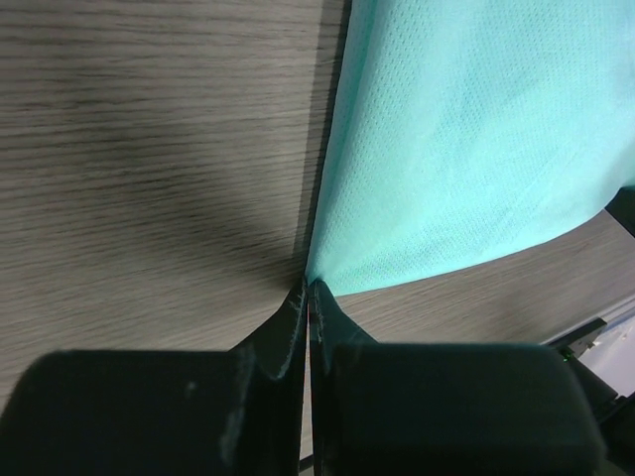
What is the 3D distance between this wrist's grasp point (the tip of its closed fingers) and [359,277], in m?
0.02

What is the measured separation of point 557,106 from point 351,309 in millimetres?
118

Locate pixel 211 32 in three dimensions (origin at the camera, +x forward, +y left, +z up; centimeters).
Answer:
(8.6, 2.4, 4.6)

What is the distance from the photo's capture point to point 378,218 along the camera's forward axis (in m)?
0.14

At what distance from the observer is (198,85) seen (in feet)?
0.30

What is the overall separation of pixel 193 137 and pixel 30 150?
0.03 meters

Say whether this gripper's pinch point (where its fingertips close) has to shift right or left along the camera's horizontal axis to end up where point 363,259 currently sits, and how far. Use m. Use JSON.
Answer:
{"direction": "right", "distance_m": 0.021}

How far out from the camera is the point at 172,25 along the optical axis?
0.266ft

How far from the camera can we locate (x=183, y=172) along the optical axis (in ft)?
0.33

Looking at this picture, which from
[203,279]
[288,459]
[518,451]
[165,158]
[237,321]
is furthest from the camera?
[237,321]

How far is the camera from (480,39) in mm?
114

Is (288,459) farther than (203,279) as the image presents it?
No

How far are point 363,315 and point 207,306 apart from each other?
0.271 feet

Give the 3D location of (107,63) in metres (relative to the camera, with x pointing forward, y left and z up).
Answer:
(0.079, 0.043, 0.036)

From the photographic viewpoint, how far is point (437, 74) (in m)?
0.11

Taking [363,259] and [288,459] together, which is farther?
[363,259]

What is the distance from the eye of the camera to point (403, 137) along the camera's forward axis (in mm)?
123

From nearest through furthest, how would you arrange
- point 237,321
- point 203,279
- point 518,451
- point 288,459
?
point 518,451 → point 288,459 → point 203,279 → point 237,321

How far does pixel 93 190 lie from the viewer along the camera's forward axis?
9.3 cm

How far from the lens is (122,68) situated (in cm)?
8.1

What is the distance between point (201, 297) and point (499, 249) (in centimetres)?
14.5

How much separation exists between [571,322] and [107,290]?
1.485 feet

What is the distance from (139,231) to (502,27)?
0.396 feet

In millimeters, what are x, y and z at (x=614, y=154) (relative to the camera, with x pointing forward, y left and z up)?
(192, -148, 43)

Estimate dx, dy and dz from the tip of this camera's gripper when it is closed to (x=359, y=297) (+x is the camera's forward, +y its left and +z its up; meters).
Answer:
(0.029, -0.022, -0.008)

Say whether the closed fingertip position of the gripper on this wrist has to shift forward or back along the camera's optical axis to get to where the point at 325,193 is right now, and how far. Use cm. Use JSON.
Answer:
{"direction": "back", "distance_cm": 2.2}

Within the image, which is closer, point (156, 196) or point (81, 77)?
point (81, 77)
